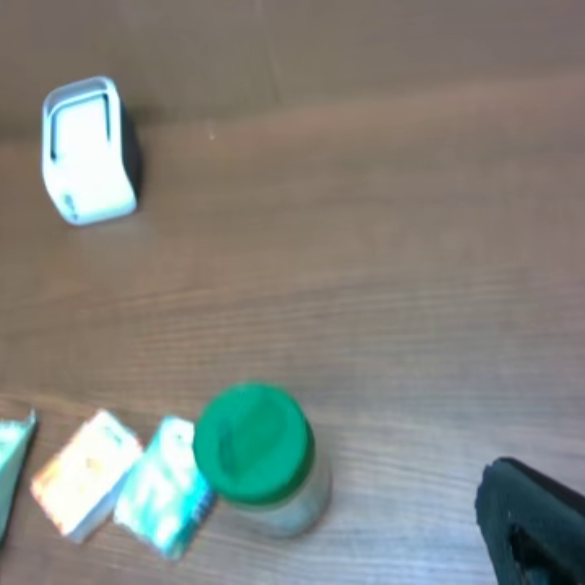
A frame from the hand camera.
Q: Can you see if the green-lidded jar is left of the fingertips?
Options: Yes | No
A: No
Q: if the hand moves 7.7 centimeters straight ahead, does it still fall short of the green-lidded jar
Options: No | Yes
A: Yes
